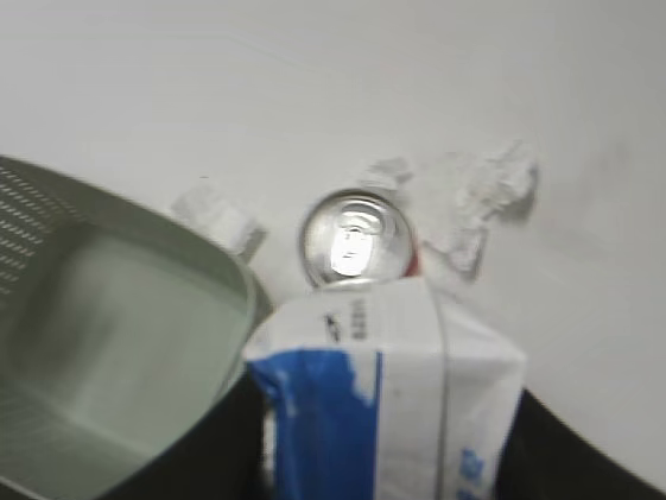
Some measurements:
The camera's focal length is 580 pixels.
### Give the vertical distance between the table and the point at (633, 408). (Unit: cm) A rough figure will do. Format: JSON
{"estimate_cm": 0}

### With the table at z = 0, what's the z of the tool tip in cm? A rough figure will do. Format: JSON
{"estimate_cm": 27}

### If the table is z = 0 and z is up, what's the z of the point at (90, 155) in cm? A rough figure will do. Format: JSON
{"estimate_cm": 0}

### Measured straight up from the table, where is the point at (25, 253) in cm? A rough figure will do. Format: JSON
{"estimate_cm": 3}

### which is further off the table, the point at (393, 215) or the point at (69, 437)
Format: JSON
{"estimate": "point at (393, 215)"}

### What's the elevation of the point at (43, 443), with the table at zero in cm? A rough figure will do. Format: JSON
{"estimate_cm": 3}

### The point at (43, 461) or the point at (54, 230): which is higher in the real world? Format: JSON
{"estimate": "point at (43, 461)"}

